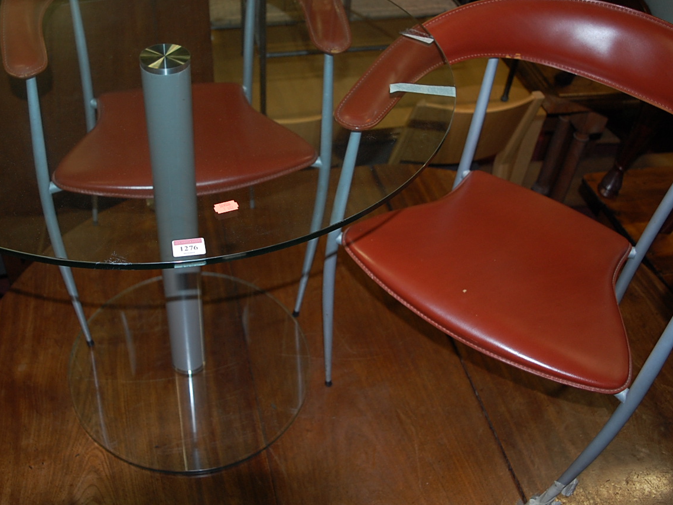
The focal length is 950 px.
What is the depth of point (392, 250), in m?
1.402
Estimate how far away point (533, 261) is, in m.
1.405
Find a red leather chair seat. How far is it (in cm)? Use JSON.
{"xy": [486, 269], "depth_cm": 138.8}
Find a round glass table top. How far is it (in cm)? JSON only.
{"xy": [95, 67], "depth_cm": 149.4}
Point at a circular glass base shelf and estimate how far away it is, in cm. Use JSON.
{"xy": [195, 401], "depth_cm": 159.7}
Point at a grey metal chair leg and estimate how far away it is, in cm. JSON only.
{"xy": [623, 408], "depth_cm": 128.5}
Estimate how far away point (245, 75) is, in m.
1.538
